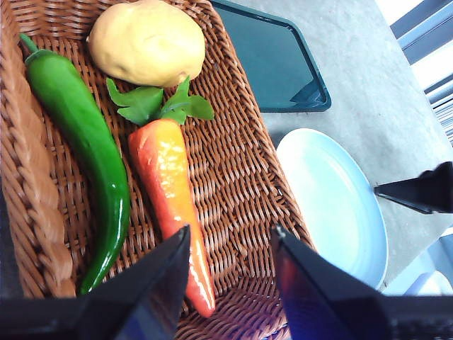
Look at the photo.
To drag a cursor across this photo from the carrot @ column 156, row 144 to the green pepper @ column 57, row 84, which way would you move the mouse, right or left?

left

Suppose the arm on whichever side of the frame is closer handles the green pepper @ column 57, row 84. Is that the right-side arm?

no

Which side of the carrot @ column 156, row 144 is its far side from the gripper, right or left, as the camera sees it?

left

